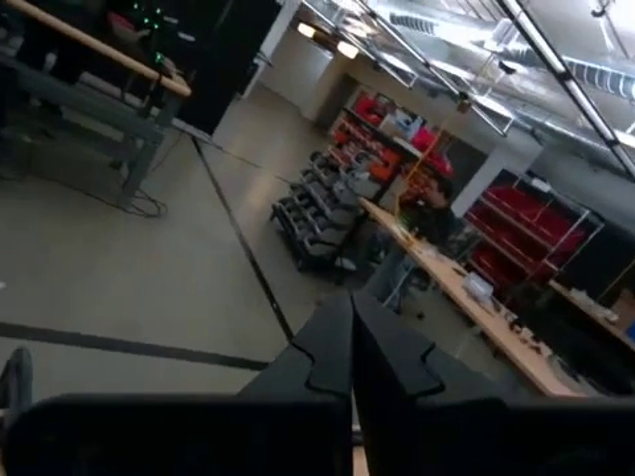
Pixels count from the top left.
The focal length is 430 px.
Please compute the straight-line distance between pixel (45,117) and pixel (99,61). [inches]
26.2 in
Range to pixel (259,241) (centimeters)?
400.3 cm
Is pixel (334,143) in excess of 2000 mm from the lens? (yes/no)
yes
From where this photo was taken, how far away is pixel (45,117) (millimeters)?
3081 mm
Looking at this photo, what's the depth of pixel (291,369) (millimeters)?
65 mm
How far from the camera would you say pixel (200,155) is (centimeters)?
518.1 cm
